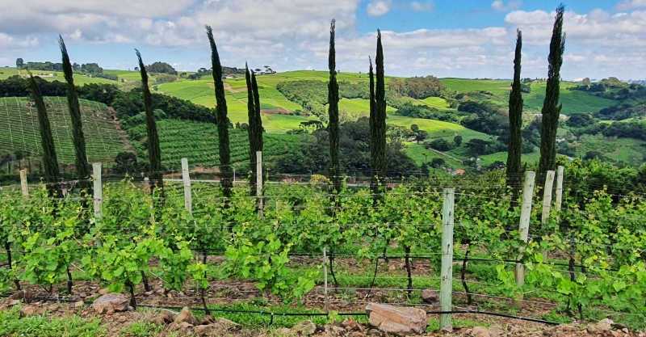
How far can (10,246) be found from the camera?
7.53 metres

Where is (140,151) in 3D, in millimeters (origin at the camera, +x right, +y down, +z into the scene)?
(-16777, -1555, 37406)

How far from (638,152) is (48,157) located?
199 feet

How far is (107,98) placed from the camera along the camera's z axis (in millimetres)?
48812

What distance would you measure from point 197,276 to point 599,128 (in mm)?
72212

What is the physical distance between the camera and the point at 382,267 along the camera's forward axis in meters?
7.92

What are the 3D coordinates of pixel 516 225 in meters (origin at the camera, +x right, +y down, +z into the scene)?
(4.08, 1.21, 8.59)

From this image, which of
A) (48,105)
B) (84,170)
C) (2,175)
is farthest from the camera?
(48,105)

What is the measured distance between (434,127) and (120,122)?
4315 cm

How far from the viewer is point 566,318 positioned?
213 inches

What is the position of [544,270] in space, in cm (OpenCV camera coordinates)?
(251, 115, 461)

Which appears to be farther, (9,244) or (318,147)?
(318,147)

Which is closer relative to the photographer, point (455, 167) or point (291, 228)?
point (291, 228)

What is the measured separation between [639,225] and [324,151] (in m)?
36.4

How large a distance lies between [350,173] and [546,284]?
31.1 metres

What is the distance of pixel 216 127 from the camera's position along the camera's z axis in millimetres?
48312

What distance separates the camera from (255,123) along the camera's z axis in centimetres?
1712

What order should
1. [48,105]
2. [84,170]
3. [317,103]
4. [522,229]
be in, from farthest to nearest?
[317,103]
[48,105]
[84,170]
[522,229]

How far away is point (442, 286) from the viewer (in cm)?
466

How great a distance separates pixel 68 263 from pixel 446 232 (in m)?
4.76

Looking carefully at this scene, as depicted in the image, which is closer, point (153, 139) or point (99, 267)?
point (99, 267)

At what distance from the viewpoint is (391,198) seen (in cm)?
906

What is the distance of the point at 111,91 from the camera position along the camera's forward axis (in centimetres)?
4988
